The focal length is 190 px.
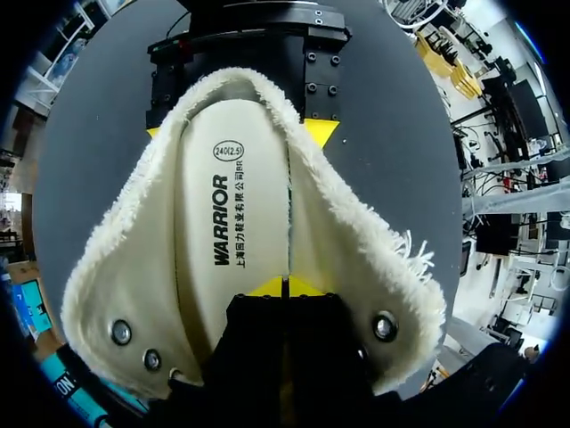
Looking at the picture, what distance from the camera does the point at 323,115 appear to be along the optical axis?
94 millimetres

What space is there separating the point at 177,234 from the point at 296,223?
0.214 ft

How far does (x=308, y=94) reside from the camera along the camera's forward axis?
0.090 metres

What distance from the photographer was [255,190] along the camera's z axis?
0.319 feet

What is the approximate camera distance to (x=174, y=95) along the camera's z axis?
0.088 meters

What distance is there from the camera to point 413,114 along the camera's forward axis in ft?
0.472

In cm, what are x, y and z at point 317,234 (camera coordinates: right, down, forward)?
(1.5, 1.2, 8.8)

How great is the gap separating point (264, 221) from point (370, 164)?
0.310 feet

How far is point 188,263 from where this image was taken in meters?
0.091

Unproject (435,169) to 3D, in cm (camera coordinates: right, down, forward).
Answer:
(15.1, -4.0, 14.4)

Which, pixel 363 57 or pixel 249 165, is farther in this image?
pixel 363 57

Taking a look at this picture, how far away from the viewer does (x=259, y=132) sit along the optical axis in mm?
95

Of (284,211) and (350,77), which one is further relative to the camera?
(350,77)

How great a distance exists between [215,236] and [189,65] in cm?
16.0

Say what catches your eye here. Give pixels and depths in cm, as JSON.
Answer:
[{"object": "insole", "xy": [232, 215], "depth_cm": 9.6}]

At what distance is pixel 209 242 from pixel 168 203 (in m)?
0.030

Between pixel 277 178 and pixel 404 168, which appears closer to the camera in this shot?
pixel 277 178

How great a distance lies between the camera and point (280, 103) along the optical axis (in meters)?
0.084
